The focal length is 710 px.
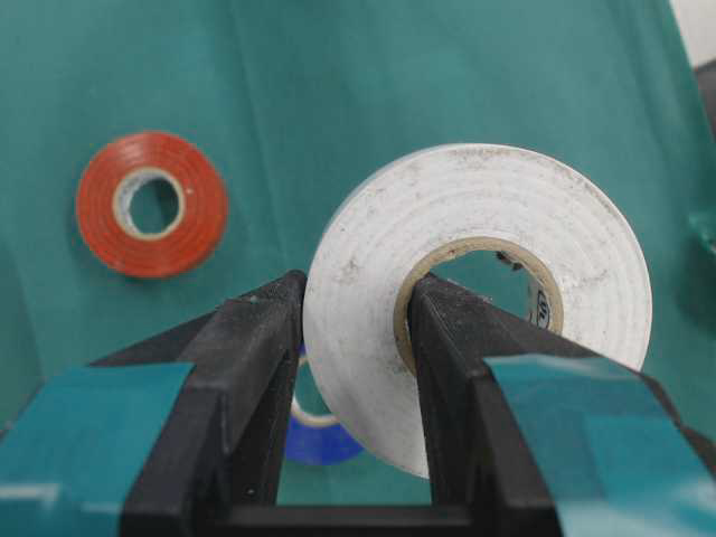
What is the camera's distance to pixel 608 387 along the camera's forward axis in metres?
0.090

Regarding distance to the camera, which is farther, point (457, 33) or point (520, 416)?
point (457, 33)

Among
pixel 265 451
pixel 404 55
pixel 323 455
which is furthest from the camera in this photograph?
pixel 404 55

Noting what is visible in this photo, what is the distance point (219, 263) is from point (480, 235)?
25.8 cm

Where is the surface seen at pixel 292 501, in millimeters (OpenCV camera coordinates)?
(-30, 125, 374)

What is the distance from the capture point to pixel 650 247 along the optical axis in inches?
15.21

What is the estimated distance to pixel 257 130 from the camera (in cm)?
39.1

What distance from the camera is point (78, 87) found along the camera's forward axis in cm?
39.2

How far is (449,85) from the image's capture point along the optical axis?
1.292ft

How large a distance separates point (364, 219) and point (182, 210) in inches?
9.44

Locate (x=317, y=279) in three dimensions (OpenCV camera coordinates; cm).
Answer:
(-0.7, 0.3, 14.9)

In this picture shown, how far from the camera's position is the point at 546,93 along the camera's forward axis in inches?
15.50

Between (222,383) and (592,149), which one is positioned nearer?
(222,383)

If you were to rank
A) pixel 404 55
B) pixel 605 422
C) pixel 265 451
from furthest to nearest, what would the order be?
1. pixel 404 55
2. pixel 265 451
3. pixel 605 422

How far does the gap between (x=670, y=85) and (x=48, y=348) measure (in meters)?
0.369

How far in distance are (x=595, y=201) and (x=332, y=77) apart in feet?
0.897

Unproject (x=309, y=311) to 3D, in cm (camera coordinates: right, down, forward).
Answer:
(-0.8, 1.0, 15.1)

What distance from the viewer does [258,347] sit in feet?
0.386

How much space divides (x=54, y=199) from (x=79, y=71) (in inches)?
2.87

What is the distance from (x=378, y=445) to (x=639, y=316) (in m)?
0.062

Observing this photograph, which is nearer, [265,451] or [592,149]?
[265,451]

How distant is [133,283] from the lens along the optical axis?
15.08 inches

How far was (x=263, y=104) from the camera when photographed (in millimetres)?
392
